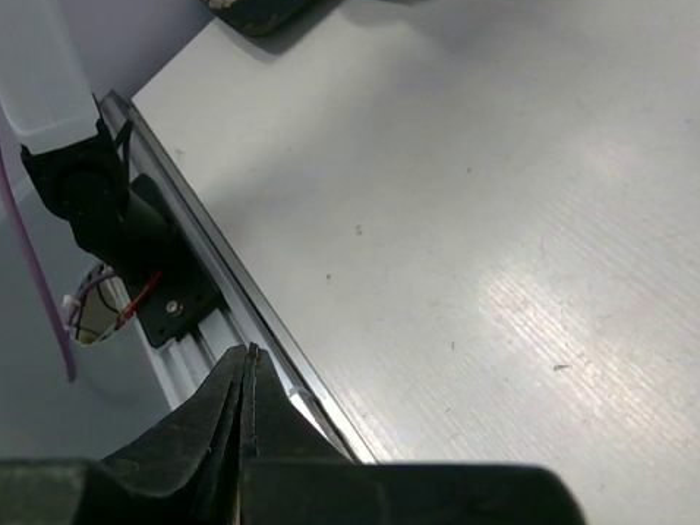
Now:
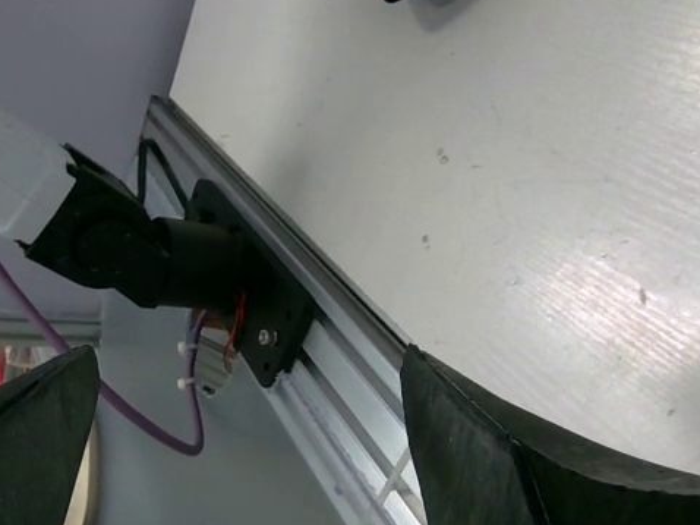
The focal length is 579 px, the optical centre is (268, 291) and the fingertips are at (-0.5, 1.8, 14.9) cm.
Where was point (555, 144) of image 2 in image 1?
[432, 249]
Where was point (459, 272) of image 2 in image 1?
[345, 304]
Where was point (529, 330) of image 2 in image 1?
[379, 349]
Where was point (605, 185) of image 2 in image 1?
[453, 280]
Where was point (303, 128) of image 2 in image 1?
[257, 174]
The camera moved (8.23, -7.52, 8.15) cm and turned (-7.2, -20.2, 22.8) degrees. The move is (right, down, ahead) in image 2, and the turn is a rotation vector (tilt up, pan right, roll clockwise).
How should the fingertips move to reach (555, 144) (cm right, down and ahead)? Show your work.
Match in image 1: (432, 249)
Lens distortion: small
Corrected for the turn = (432, 249) rotated by (7.2, 20.2, -22.8) degrees = (637, 42)
Shift in y = 42 - 144 = -102 px
Pixels from centre = 42 - 291 = -249 px
Depth = (focal length * move down - pixels from centre * move ahead) / shift = (579 * (-7.52) - (-249) * 8.15) / (-102) = (-4354.08 - (-2029.35)) / (-102) = -2324.73 / (-102) = 22.8 cm
Right of the camera: about 11.5 cm
Down from the camera: about -5.8 cm
From the fingertips = (right, down, depth) - fingertips = (11.5, -5.8, 22.8) - (-0.5, 1.8, 14.9) = (12.0, -7.6, 7.9) cm
Between the fingers? no
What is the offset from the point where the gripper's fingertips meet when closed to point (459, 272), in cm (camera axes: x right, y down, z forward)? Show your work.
Match in image 1: (345, 304)
Lens distortion: small
Corrected for the turn = (345, 304) rotated by (7.2, 20.2, -22.8) degrees = (552, 150)
Shift in y = 150 - 272 = -122 px
Pixels from centre = 150 - 291 = -141 px
Depth = (focal length * move down - pixels from centre * move ahead) / shift = (579 * (-7.52) - (-141) * 8.15) / (-122) = (-4354.08 - (-1149.15)) / (-122) = -3204.93 / (-122) = 26.3 cm
Right of the camera = (x - centre x) * depth / focal length = (459 - 268) * 26.3 / 579 = 8.7 cm
Down from the camera = (y - centre y) * depth / focal length = (272 - 291) * 26.3 / 579 = -0.9 cm
From the fingertips = (right, down, depth) - fingertips = (8.7, -0.9, 26.3) - (-0.5, 1.8, 14.9) = (9.2, -2.7, 11.4) cm
Between the fingers? no
